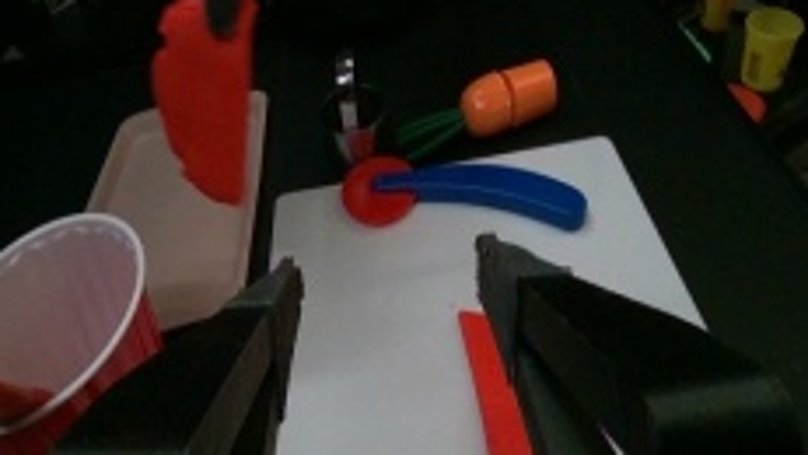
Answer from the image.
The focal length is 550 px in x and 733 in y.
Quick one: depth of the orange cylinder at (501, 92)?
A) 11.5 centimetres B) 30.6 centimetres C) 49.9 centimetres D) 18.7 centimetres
C

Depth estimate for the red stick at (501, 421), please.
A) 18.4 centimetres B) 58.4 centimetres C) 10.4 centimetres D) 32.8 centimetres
D

